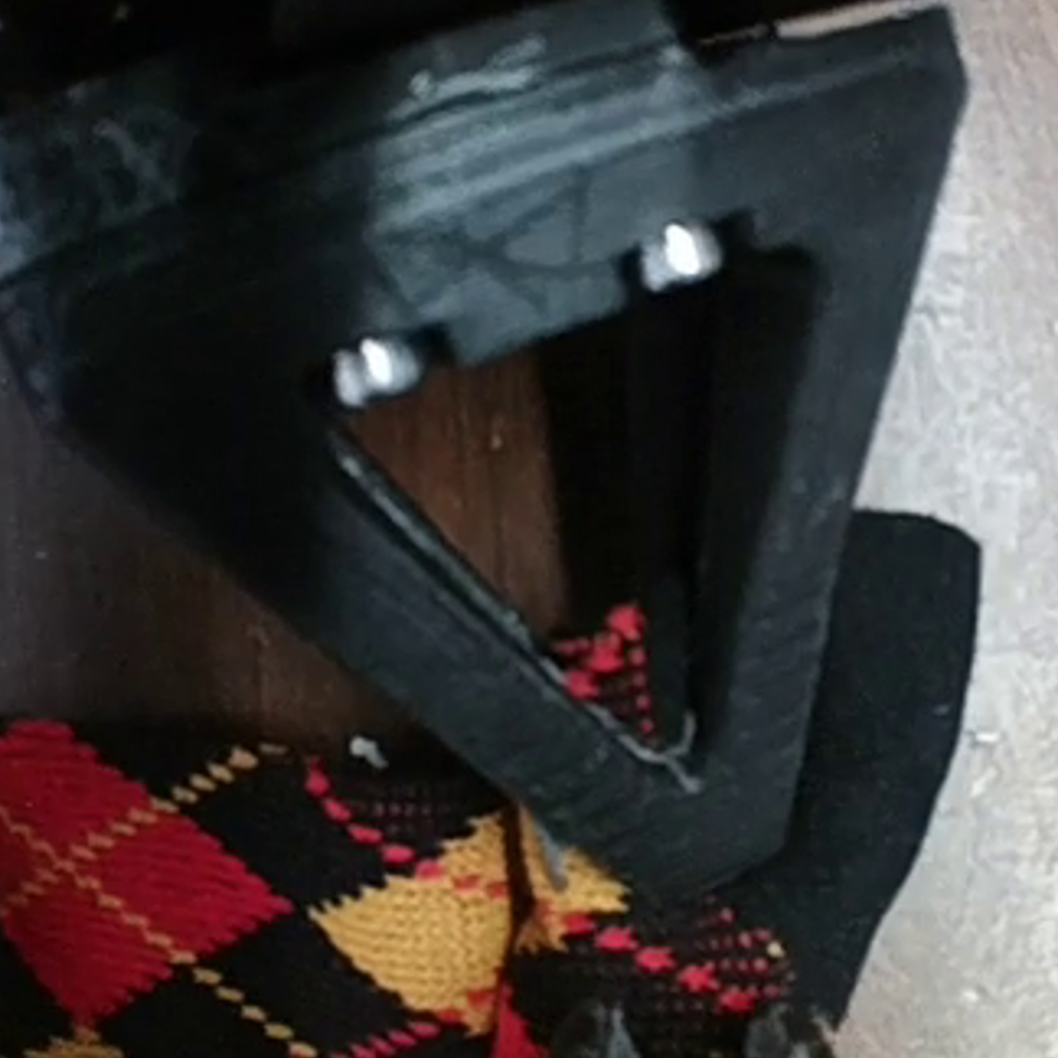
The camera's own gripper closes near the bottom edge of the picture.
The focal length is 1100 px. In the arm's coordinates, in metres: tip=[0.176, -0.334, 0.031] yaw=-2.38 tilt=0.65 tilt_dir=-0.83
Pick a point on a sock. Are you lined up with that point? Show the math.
Sock: at (102, 974)
Where the gripper would land if lowered vertically: (690, 1047)
Gap right in the image ≈ -0.068 m
Gap up in the image ≈ -0.002 m
Image right, in the arm's axes = (cos(yaw), sin(yaw)) = (cos(-2.38), sin(-2.38)) = (-0.724, -0.690)
Image up, in the arm's axes = (-sin(yaw), cos(yaw)) = (0.690, -0.724)
Move = gap right · image right + gap up · image up = -0.068 · (-0.724, -0.690) + (-0.002) · (0.690, -0.724) = (0.048, 0.048) m
New position = tip + move = (0.176, -0.334) + (0.048, 0.048) = (0.224, -0.286) m
Distance to move = √(0.048² + 0.048²) = 0.068 m
Lined up (within 0.02 m)? 0.068 ≥ 0.02, so no
